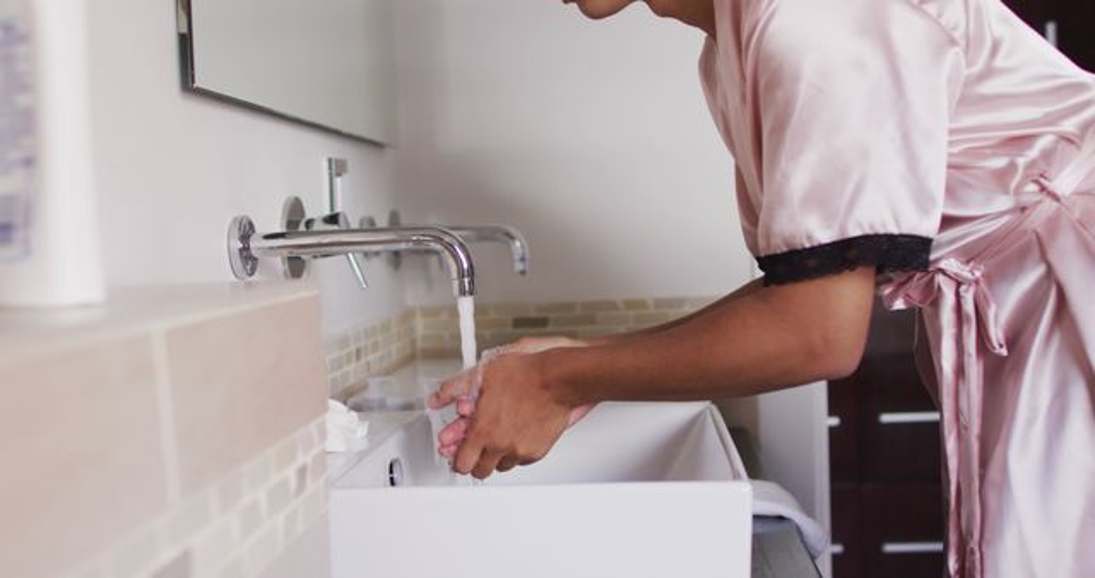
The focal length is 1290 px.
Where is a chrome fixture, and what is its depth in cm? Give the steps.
Position in the image: (344, 243)
Edge pixels: (228, 238), (469, 252)
Apparent size = √((469 − 228)² + (252 − 238)²) = 241 px
True size ≈ 20.8 cm
Depth = focal length × true size / apparent size = 1290 × 20.8 / 241 = 111.3 cm
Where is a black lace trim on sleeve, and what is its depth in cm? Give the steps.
Position in the image: (847, 257)
Edge pixels: (760, 269), (929, 247)
Apparent size = √((929 − 760)² + (269 − 247)²) = 170 px
True size ≈ 11.7 cm
Depth = focal length × true size / apparent size = 1290 × 11.7 / 170 = 88.8 cm
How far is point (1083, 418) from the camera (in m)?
0.97
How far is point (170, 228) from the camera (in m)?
1.03
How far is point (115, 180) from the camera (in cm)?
95.8
